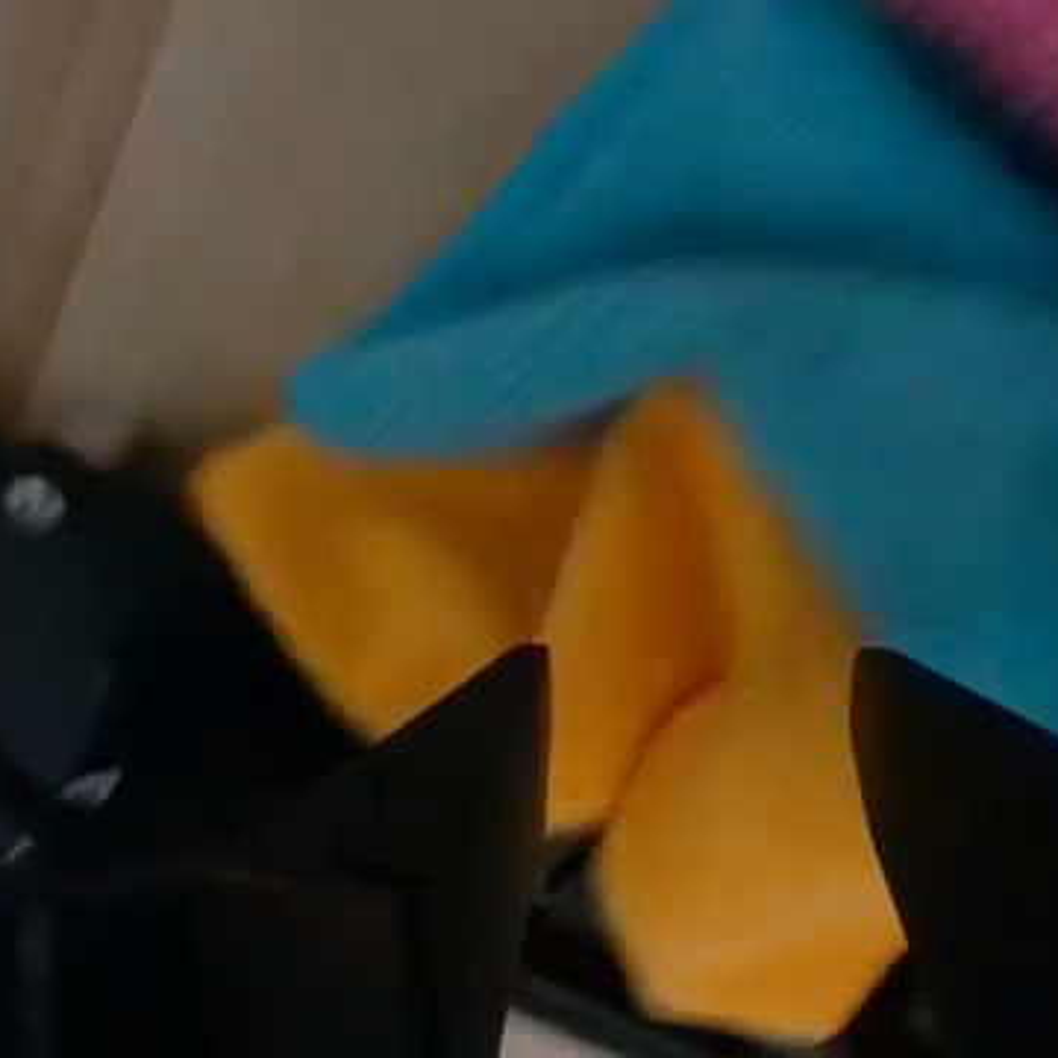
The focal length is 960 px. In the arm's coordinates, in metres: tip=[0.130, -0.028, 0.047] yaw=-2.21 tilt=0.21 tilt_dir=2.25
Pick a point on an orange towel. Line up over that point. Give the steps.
Orange towel: pixel (686, 706)
Going straight down, the gripper lands at: (718, 606)
Gap right in the picture ≈ -0.004 m
Gap up in the picture ≈ -0.017 m
Picture right, in the arm's axes = (cos(yaw), sin(yaw)) = (cos(-2.21), sin(-2.21)) = (-0.597, -0.803)
Picture up, in the arm's axes = (-sin(yaw), cos(yaw)) = (0.803, -0.597)
Move = gap right × picture right + gap up × picture up = -0.004 × (-0.597, -0.803) + (-0.017) × (0.803, -0.597) = (-0.011, 0.013) m
Goal = tip + move = (0.130, -0.028) + (-0.011, 0.013) = (0.119, -0.015) m
Distance to move = √((-0.011)² + 0.013²) = 0.017 m
Lined up already (within 0.02 m)? 0.017 < 0.02, so yes
